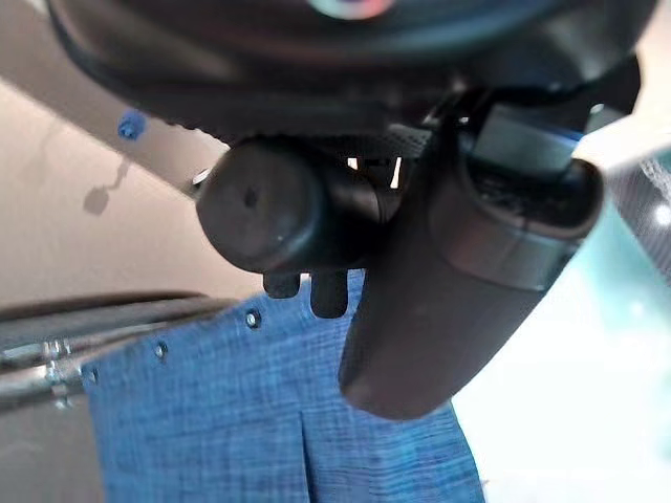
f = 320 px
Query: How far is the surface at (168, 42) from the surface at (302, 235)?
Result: 3.5 cm
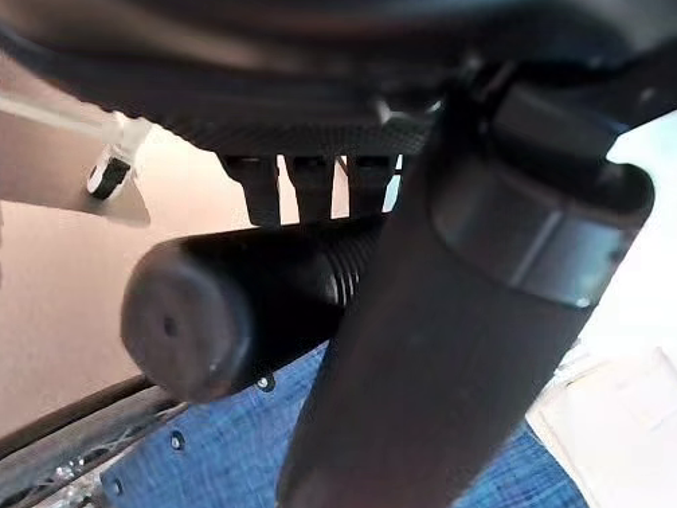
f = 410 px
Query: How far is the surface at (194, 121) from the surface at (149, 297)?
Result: 3.2 cm
